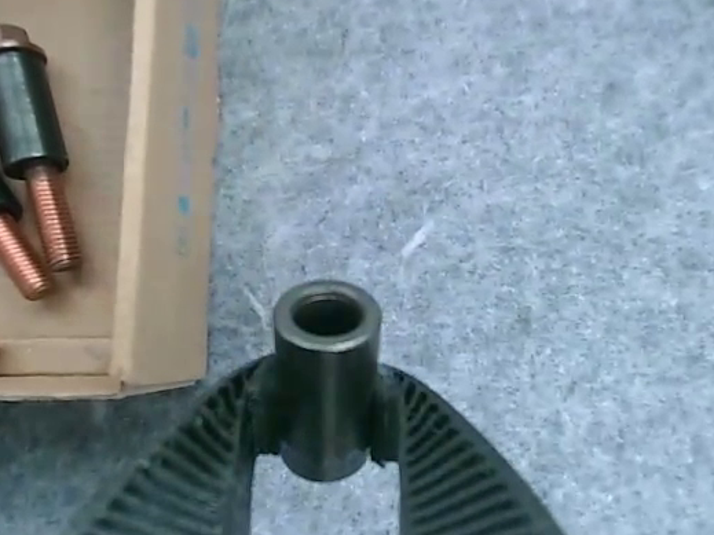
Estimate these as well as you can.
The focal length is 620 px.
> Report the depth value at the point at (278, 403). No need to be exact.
About 114 mm.
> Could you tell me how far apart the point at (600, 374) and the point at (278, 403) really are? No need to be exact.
About 106 mm.
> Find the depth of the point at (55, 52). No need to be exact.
About 202 mm.
